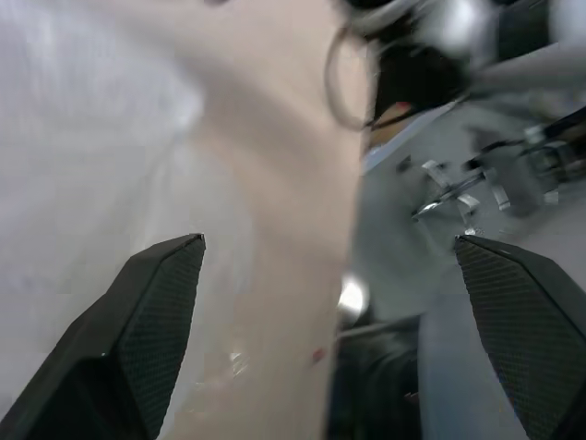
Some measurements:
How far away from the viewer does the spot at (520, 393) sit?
Around 2.8 inches
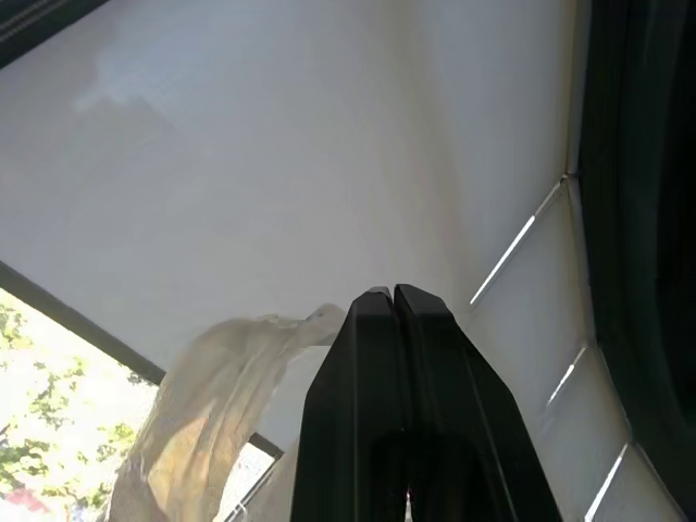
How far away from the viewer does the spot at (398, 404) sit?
Around 2.5 inches
